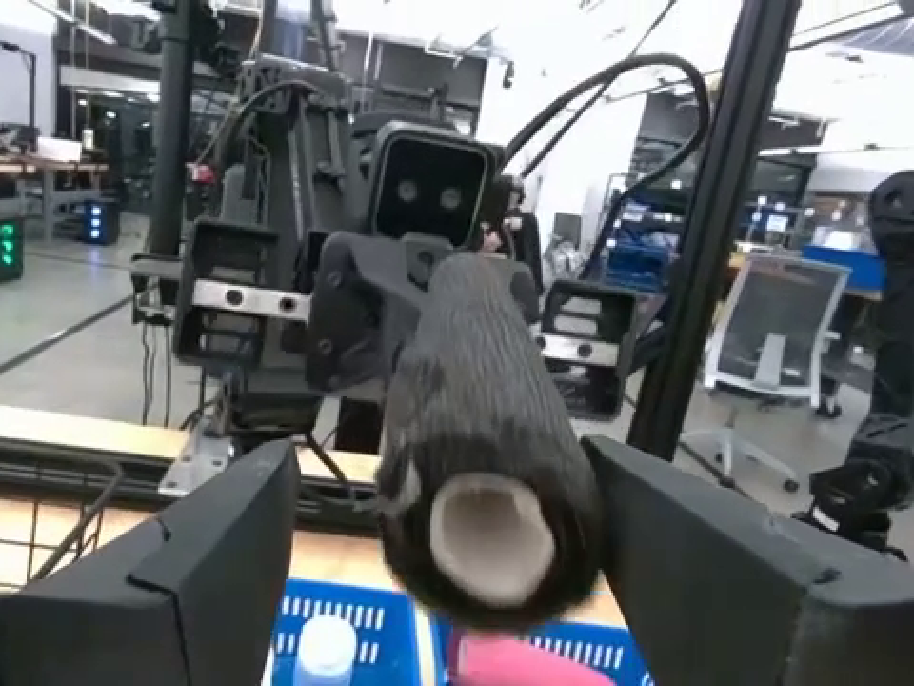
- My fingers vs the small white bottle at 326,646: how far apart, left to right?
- 4.2 centimeters left to line up with the small white bottle at 326,646.
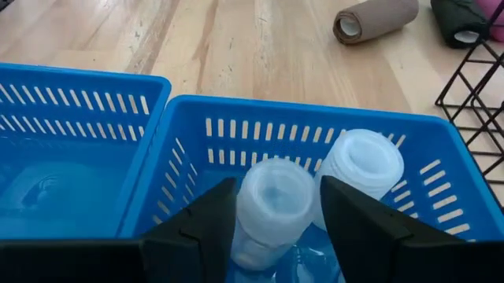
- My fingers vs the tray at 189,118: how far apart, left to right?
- 4.6 centimeters left to line up with the tray at 189,118.
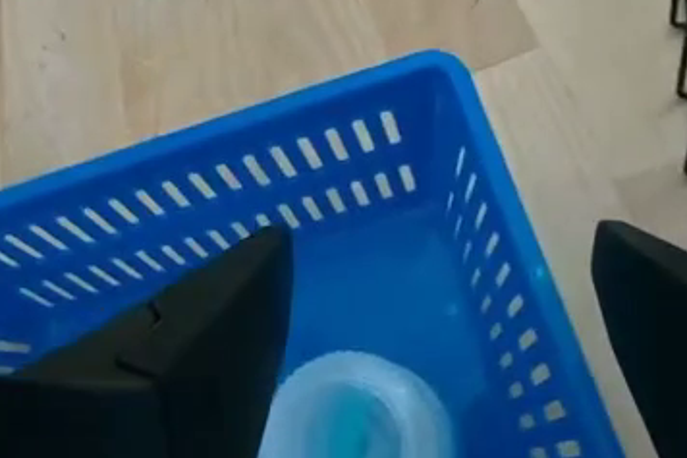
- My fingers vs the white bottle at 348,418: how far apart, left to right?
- 1.6 centimeters left to line up with the white bottle at 348,418.
